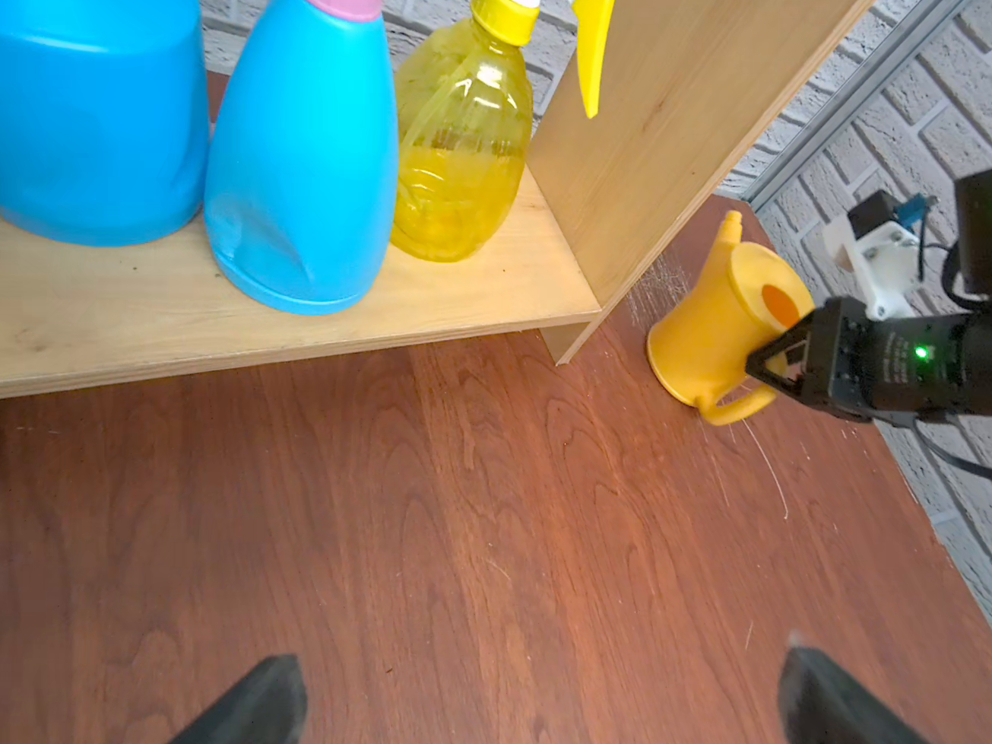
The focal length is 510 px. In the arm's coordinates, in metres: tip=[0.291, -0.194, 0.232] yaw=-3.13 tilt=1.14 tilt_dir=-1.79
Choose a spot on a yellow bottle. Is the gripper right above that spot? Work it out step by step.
Yellow bottle: pixel (464, 88)
Spot straight below the gripper: (347, 734)
Error right in the image ≈ -0.025 m, after correcting for the viewing angle (in raw pixels, the point is right of the landing spot)
Error up in the image ≈ 0.246 m
Image right, in the arm's axes = (cos(yaw), sin(yaw)) = (cos(-3.13), sin(-3.13)) = (-1.000, -0.012)
Image up, in the arm's axes = (-sin(yaw), cos(yaw)) = (0.012, -1.000)
Move = error right × image right + error up × image up = -0.025 × (-1.000, -0.012) + 0.246 × (0.012, -1.000) = (0.028, -0.246) m
Target = tip + move = (0.291, -0.194) + (0.028, -0.246) = (0.319, -0.440) m
Distance to move = √(0.028² + (-0.246)²) = 0.248 m
Lined up (within 0.02 m)? 0.248 ≥ 0.02, so no
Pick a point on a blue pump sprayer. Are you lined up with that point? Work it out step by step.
Blue pump sprayer: pixel (302, 154)
Spot straight below the gripper: (347, 734)
Error right in the image ≈ -0.081 m
Error up in the image ≈ 0.171 m
Image right, in the arm's axes = (cos(yaw), sin(yaw)) = (cos(-3.13), sin(-3.13)) = (-1.000, -0.012)
Image up, in the arm's axes = (-sin(yaw), cos(yaw)) = (0.012, -1.000)
Move = error right × image right + error up × image up = -0.081 × (-1.000, -0.012) + 0.171 × (0.012, -1.000) = (0.083, -0.170) m
Target = tip + move = (0.291, -0.194) + (0.083, -0.170) = (0.374, -0.364) m
Distance to move = √(0.083² + (-0.170)²) = 0.189 m
Lined up (within 0.02 m)? 0.189 ≥ 0.02, so no
